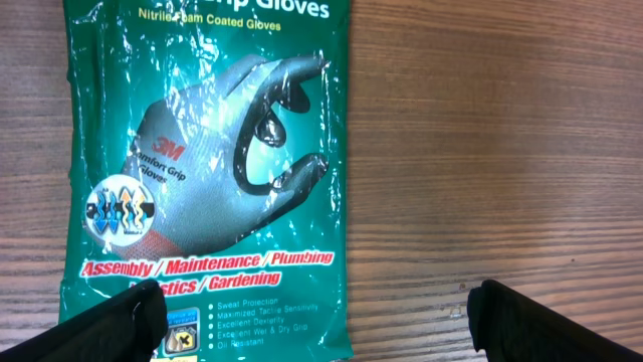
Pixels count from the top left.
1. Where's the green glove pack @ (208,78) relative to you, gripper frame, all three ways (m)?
0.053 left, 0.048 up, 0.088 forward
